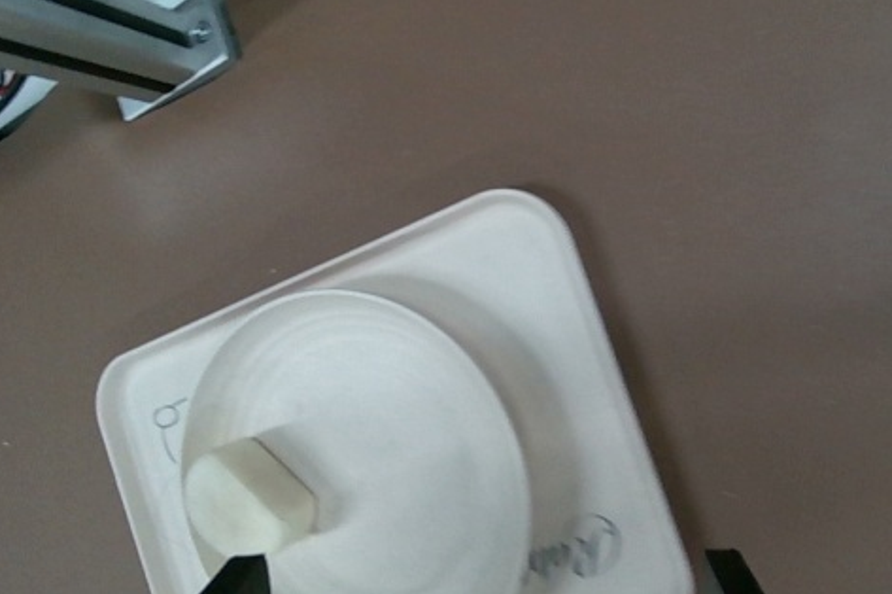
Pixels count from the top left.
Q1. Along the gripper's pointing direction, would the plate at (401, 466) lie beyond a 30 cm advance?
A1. no

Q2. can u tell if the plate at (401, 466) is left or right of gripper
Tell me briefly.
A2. Left, no doubt.

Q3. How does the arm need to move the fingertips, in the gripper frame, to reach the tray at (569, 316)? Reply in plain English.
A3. Looks like 2.8 cm to the right, 3.1 cm up and 17.5 cm forward.

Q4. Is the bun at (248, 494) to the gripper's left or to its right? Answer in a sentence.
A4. For the bun at (248, 494), it's left.

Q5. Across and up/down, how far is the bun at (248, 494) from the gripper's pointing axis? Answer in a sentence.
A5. Aligning the claw with the bun at (248, 494) in the gripper's own frame takes 12.6 cm to the left and 5.6 cm down.

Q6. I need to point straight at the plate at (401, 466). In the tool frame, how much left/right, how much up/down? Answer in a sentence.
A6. The sideways and vertical offset from the gripper's axis to the plate at (401, 466) is 5.5 cm to the left and 4.8 cm down.

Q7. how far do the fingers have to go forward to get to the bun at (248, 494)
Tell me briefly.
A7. 18.3 cm from the fingertips.

